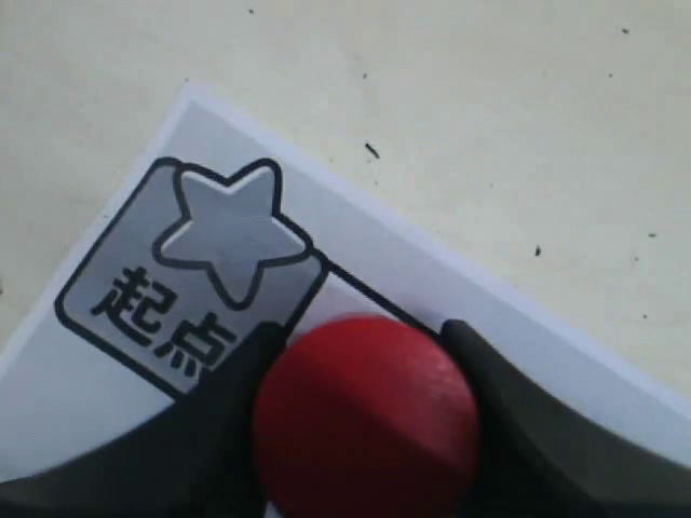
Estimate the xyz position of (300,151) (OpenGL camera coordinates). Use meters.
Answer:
(-0.011, 0.023, -0.140)

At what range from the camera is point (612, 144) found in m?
0.14

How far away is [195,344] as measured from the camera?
0.13 metres

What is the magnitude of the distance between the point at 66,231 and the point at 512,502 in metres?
0.12

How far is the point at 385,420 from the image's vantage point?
0.08 metres

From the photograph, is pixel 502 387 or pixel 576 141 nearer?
pixel 502 387

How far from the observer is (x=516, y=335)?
0.13 metres

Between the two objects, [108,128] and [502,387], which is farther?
[108,128]

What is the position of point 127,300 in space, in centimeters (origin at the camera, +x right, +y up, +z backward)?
(-5.5, -1.6, -13.6)

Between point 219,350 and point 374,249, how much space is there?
47 millimetres

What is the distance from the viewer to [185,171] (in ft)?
0.46

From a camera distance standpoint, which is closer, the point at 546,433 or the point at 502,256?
the point at 546,433

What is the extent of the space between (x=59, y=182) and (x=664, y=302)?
0.518 ft

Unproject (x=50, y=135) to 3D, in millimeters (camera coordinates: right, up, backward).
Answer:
(-77, 27, -141)

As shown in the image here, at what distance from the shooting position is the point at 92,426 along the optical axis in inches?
5.20

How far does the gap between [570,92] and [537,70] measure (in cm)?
1.0

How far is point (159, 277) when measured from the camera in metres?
0.14

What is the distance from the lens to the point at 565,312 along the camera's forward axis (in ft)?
0.44

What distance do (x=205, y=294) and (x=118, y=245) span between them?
2.6 centimetres

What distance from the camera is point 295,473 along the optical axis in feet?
0.26

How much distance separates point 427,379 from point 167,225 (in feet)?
0.28
